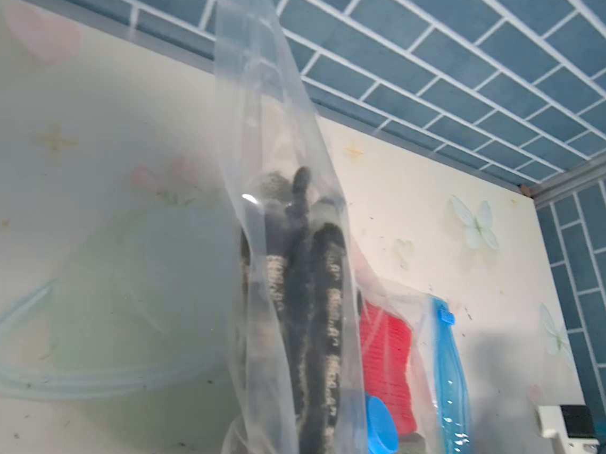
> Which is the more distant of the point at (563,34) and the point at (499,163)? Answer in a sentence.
Comparing the point at (563,34) with the point at (499,163), the object at greater depth is the point at (499,163).
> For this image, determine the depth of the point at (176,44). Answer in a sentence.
As far as I can tell, the point at (176,44) is 37.2 cm from the camera.
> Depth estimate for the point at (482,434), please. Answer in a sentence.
The scene depth at the point at (482,434) is 42.6 cm.
